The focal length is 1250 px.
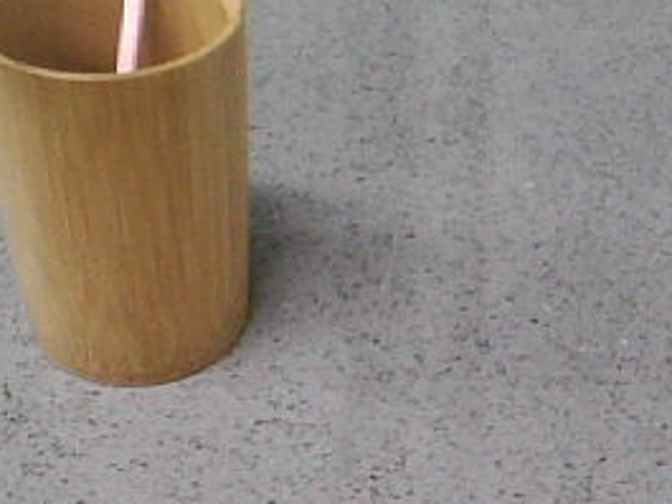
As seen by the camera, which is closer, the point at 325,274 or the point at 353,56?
the point at 325,274

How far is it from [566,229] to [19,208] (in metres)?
0.224

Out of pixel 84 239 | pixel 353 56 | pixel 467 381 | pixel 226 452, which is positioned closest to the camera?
pixel 84 239

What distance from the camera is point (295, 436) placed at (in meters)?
0.419

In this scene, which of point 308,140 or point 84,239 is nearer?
point 84,239

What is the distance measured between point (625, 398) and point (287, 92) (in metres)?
0.217

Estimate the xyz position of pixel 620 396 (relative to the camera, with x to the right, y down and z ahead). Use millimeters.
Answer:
(101, 51, 439)

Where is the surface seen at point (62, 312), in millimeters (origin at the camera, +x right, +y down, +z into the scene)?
(-89, 20, 411)

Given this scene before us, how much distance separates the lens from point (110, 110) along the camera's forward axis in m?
0.351

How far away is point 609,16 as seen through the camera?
0.623 m

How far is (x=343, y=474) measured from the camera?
1.340 feet

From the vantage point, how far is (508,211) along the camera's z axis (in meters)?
0.512

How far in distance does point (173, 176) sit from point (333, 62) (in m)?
0.227

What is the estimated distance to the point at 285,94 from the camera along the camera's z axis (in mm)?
565

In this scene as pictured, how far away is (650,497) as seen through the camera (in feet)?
1.331

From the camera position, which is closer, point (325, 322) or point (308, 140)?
point (325, 322)

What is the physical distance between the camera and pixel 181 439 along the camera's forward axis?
41.7 cm

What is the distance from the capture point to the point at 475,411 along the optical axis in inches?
16.94

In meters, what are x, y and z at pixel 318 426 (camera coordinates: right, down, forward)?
(-0.006, 0.060, 0.423)

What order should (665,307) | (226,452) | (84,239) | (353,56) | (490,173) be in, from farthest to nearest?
(353,56) → (490,173) → (665,307) → (226,452) → (84,239)

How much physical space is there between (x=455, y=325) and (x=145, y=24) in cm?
15.6

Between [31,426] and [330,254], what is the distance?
0.134 metres

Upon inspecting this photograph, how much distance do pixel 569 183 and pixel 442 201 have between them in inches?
2.21
